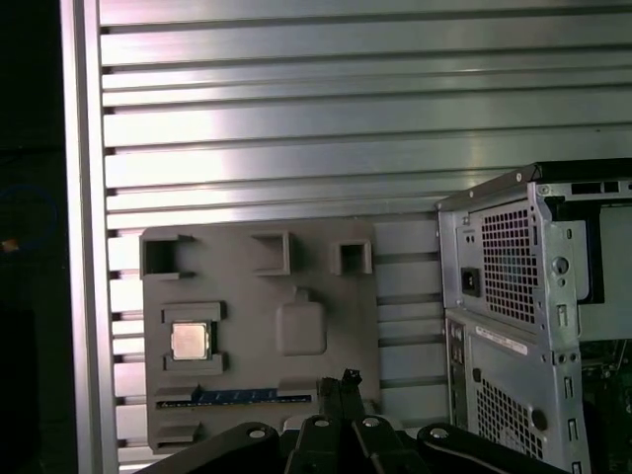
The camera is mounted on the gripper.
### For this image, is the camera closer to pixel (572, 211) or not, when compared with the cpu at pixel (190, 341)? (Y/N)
Y.

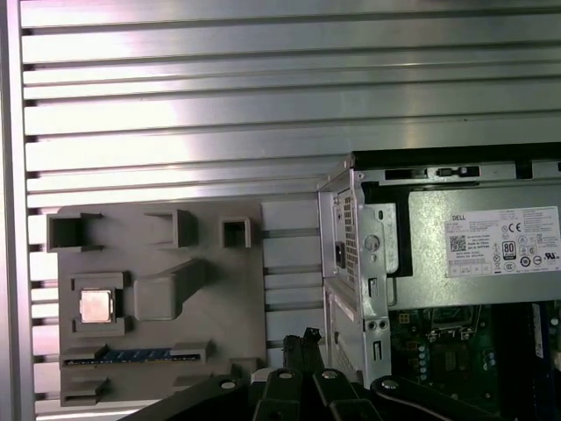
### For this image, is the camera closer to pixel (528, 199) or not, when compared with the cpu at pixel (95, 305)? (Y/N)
Y.

